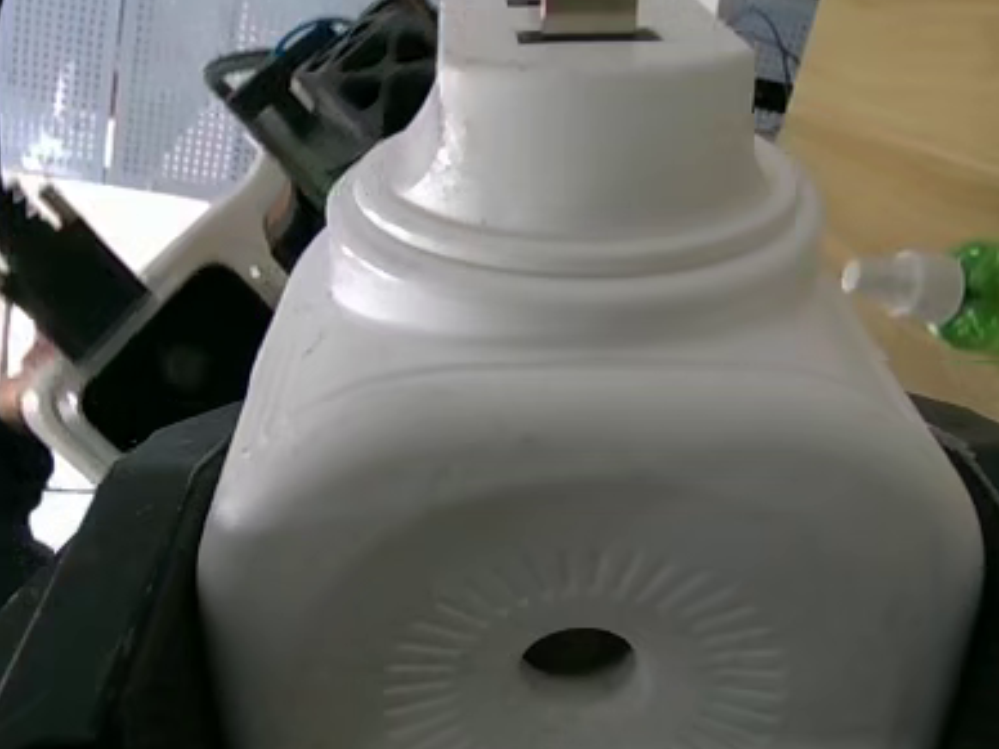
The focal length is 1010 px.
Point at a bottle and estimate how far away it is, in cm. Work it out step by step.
Pixel: (989, 294)
Edge pixels: (940, 339), (964, 244)
Span in pixels = √((964 - 940)² + (339 - 244)²) = 98 px
True span ≈ 4.1 cm
Distance = focal length × true span / span in pixels = 1010 × 4.1 / 98 = 42.3 cm
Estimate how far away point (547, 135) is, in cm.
6.5
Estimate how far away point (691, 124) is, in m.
0.066
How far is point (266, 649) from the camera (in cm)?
6.9
